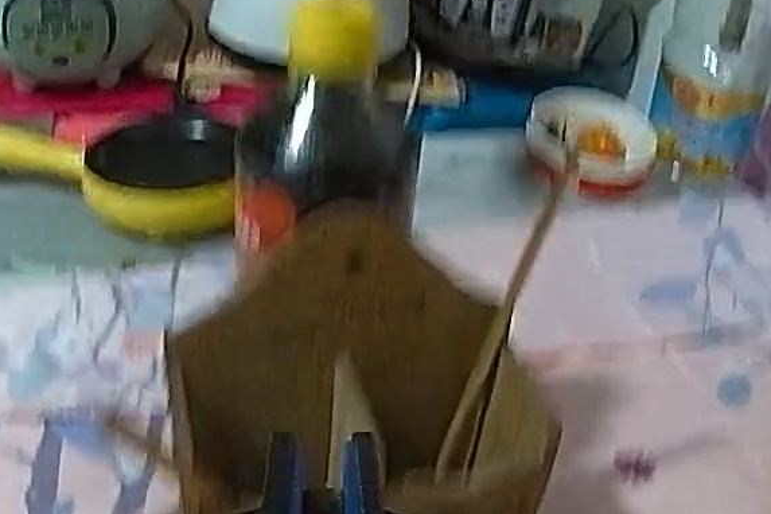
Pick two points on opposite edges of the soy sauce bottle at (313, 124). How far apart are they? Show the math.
Real size ≈ 6.1 cm
Edges: (243, 127), (402, 122)
Size in pixels = sqrt((402 - 243)^2 + (127 - 122)^2) = 159 px
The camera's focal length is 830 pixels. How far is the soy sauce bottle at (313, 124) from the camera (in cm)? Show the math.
Depth = focal length * real size / size in pixels = 830 * 6.1 / 159 = 31.8 cm
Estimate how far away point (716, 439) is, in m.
0.47
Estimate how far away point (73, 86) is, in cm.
84.2
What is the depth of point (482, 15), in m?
0.86
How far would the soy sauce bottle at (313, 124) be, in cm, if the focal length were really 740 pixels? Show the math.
Depth = focal length * real size / size in pixels = 740 * 6.1 / 159 = 28.4 cm
